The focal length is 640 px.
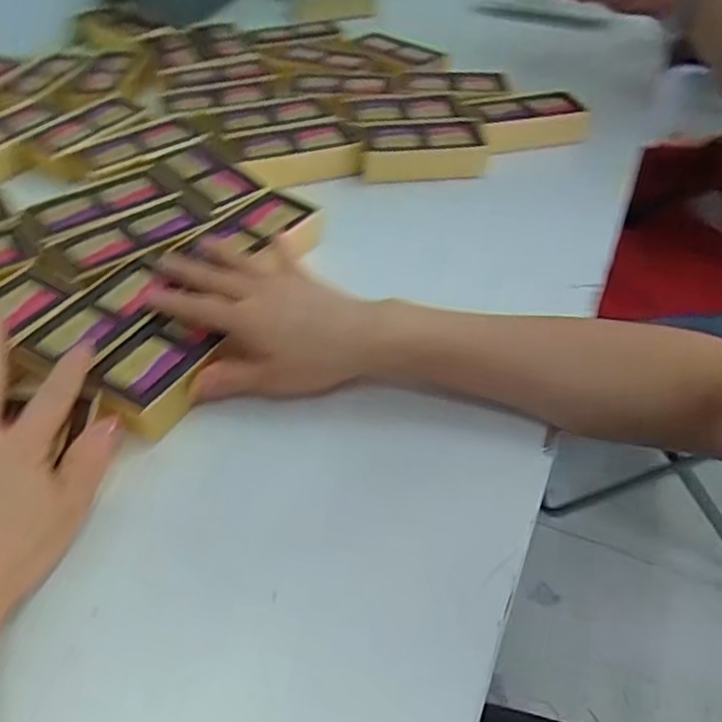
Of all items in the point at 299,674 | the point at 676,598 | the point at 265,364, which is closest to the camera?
the point at 299,674

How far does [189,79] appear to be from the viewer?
0.684 metres

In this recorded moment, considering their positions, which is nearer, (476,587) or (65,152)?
(476,587)

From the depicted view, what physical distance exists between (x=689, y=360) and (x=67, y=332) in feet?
1.247

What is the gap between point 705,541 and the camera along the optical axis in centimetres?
110.9

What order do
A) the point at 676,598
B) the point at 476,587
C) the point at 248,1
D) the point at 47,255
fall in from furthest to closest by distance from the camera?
the point at 676,598 → the point at 248,1 → the point at 47,255 → the point at 476,587

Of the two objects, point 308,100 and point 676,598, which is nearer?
point 308,100

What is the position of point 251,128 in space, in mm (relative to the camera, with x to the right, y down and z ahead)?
(-103, -220, 603)

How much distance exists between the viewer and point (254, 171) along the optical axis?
1.853ft

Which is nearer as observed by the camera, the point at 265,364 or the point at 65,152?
the point at 265,364

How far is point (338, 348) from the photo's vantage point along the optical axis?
0.384 m

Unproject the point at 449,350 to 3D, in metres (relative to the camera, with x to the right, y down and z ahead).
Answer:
(0.054, -0.007, 0.387)

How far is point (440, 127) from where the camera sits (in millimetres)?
622

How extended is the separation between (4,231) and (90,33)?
38.5 cm

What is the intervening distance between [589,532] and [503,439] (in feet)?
2.714

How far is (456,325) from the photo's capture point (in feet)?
1.275

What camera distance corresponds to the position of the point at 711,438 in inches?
14.63

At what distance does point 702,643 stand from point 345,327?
38.87 inches

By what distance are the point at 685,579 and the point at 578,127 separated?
2.668 ft

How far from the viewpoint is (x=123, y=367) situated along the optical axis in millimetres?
392

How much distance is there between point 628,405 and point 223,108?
480mm

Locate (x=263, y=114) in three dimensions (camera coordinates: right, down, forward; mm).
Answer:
(-95, -241, 625)

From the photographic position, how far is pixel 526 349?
0.390 m
